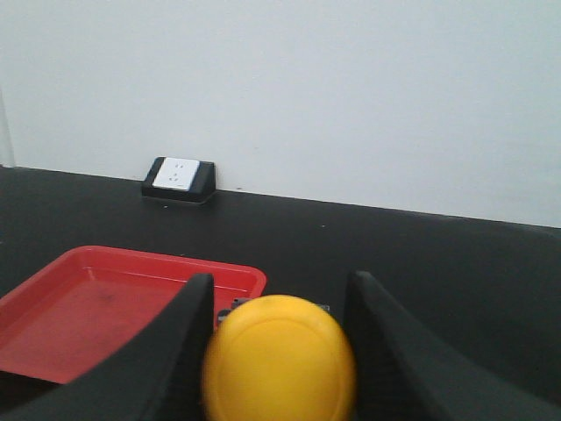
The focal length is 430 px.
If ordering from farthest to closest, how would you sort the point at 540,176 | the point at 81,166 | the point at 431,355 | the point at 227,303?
the point at 81,166, the point at 540,176, the point at 227,303, the point at 431,355

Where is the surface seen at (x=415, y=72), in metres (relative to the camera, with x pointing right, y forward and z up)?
(0.258, 0.834, 0.239)

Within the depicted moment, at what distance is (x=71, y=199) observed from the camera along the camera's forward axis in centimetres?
97.0

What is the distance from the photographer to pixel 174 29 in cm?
91.1

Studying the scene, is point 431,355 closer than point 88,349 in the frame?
Yes

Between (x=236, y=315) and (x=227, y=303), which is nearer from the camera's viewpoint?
(x=236, y=315)

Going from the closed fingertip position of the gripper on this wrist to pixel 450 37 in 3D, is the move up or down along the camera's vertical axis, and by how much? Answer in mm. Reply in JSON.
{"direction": "up", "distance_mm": 321}

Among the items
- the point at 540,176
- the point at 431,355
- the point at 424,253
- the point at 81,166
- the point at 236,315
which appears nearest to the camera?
the point at 431,355

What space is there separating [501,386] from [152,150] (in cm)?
104.5

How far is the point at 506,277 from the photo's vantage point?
2.355 feet

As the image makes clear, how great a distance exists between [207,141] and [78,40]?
1.163 ft

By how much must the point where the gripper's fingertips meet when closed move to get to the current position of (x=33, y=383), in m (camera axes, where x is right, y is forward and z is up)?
(-0.273, 0.369, -0.176)

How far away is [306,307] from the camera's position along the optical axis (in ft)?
0.316

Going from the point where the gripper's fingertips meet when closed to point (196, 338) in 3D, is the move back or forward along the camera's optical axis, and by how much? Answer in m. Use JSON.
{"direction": "back", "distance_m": 0.027}

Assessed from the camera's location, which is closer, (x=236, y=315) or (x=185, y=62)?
(x=236, y=315)

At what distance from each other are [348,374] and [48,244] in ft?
2.729

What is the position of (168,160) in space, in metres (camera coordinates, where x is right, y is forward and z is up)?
(-0.259, 1.021, 0.089)

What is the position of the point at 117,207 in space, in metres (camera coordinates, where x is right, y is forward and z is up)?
(-0.345, 0.936, -0.020)

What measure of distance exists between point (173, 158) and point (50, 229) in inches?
11.94

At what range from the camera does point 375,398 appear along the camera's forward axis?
65 millimetres

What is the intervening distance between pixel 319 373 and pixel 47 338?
23.20 inches

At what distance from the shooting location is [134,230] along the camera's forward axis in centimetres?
84.0

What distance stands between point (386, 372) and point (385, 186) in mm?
876

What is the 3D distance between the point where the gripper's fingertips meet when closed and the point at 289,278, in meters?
0.566

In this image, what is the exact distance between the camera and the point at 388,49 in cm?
82.8

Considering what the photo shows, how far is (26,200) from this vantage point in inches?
37.74

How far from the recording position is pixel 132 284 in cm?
66.9
